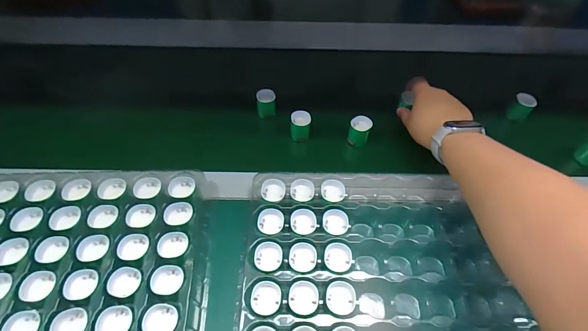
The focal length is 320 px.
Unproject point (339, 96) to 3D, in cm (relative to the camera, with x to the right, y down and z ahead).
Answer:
(19.7, -29.5, 138.4)

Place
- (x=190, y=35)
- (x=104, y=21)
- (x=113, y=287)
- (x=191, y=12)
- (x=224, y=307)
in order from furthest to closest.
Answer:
(x=190, y=35) → (x=191, y=12) → (x=104, y=21) → (x=224, y=307) → (x=113, y=287)

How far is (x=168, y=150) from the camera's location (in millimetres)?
1412

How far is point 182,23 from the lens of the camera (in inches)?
45.40

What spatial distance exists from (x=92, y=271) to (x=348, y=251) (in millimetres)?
256

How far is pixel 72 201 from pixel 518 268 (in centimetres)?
44.2

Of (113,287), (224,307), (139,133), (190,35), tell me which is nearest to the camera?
(113,287)

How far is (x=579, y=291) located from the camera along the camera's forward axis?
0.653 feet

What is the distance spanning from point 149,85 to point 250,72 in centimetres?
41.5

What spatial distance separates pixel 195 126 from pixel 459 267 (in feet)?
4.08

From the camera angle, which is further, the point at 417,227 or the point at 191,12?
the point at 191,12

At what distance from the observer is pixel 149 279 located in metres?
0.31

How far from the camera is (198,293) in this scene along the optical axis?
1.090 feet

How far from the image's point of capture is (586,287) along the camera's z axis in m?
0.20

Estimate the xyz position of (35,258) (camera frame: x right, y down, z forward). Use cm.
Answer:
(-25.8, 9.3, 32.2)

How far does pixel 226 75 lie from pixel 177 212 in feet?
3.64

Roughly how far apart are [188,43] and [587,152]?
1184mm

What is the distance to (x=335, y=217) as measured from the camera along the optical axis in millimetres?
361

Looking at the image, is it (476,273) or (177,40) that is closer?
(476,273)

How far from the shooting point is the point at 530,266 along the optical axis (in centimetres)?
23.5

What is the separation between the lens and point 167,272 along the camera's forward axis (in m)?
0.32

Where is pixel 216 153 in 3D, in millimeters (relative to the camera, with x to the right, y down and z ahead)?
(-355, -56, 1470)

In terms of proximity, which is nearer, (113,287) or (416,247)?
(113,287)
